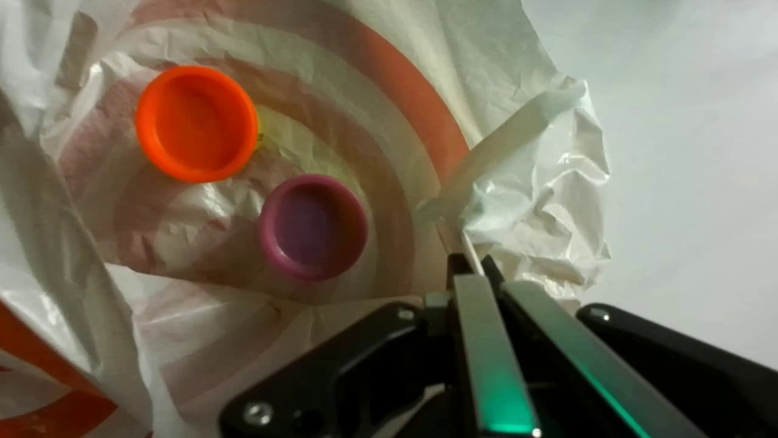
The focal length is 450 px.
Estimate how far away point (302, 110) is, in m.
0.250
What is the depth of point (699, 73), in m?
0.265
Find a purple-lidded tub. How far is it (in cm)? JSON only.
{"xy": [313, 228], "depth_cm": 21.7}
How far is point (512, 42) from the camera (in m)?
0.247
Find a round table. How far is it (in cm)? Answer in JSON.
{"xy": [693, 201], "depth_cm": 27.7}
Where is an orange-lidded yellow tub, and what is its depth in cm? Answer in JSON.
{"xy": [197, 125], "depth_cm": 20.3}
